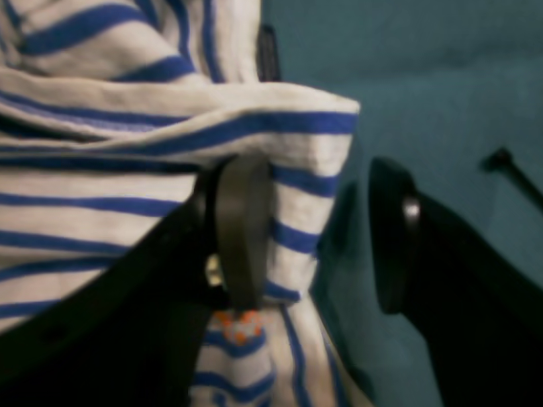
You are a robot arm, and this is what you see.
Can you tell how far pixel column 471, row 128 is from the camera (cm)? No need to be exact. 11 centimetres.
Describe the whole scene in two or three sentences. A close-up shows white fabric with blue stripes bunched and folded on the left side of a dark teal surface. Two blurry black gripper fingers reach in from the bottom, one of them over the cloth. A thin dark object pokes in at the right edge.
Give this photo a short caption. Gripper reaching for striped fabric
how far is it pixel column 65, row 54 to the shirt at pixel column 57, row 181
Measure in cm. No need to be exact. 4 centimetres.
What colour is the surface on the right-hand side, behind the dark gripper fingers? It is a dark teal or blue-green.
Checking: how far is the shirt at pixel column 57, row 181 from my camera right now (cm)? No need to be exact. 13 centimetres.
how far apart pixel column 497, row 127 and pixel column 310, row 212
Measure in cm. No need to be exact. 7 centimetres.
